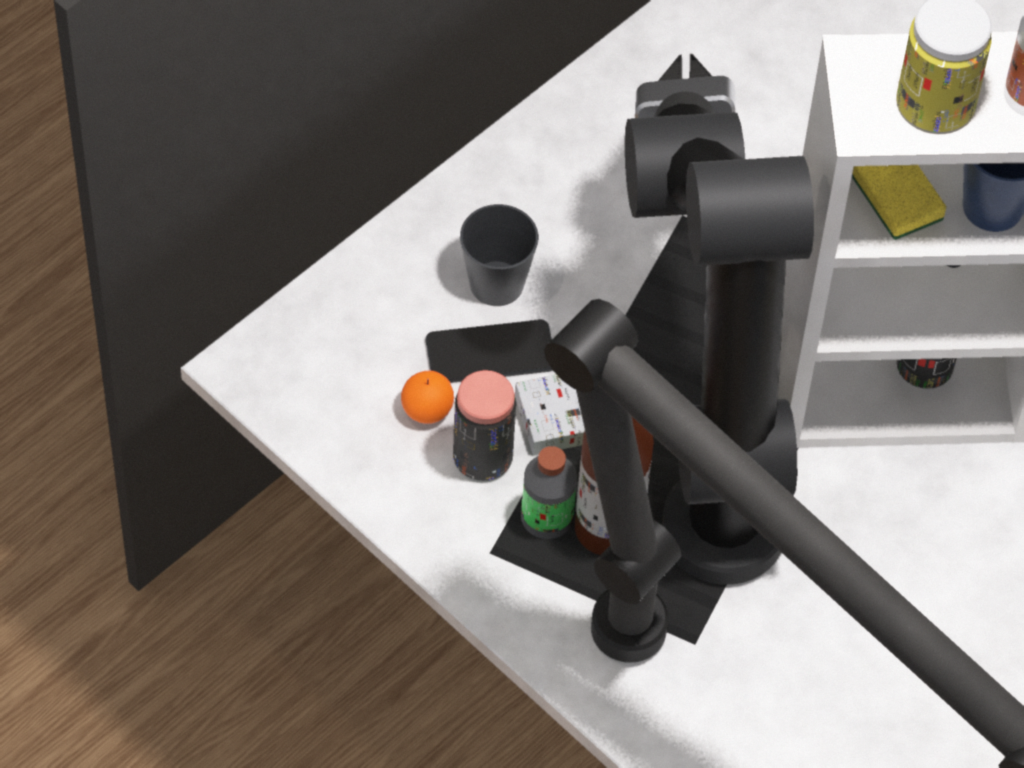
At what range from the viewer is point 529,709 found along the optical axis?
4.527m

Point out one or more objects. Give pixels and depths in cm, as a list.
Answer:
- sponge (900, 197): 363.7 cm
- bottle (549, 494): 379.7 cm

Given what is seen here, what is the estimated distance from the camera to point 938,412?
3.958 m

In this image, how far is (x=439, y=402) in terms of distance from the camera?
391.1cm

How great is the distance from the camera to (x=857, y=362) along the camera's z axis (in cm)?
399.1

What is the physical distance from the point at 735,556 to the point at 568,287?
41.9 cm

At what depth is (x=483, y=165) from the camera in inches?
163.20

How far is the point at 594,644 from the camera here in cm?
380.7

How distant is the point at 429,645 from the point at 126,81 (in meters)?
1.118

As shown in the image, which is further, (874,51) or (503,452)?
(503,452)

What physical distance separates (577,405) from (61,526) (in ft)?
3.285

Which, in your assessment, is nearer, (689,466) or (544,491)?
(689,466)

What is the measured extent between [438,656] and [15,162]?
99.7cm

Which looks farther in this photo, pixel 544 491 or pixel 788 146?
pixel 788 146

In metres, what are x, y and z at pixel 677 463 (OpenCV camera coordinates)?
(0.188, 0.090, 3.932)

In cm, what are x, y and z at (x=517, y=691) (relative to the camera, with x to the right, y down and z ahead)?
(0.7, 40.3, 454.1)

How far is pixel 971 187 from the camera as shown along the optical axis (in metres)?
3.597

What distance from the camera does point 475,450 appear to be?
12.641ft
